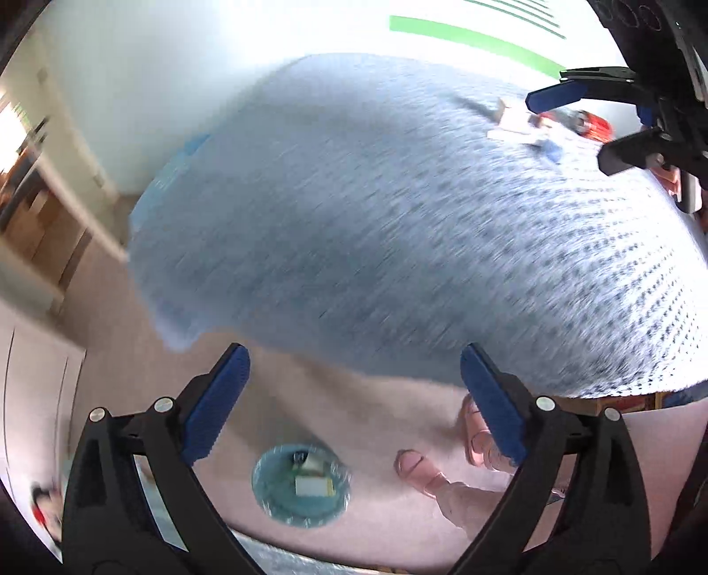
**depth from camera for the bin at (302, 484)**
approximately 24.1 inches

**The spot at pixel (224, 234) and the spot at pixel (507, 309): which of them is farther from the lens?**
the spot at pixel (224, 234)

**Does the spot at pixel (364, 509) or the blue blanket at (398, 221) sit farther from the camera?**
the spot at pixel (364, 509)

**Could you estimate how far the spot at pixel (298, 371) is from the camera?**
approximately 35.1 inches

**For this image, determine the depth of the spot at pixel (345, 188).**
approximately 10.6 inches

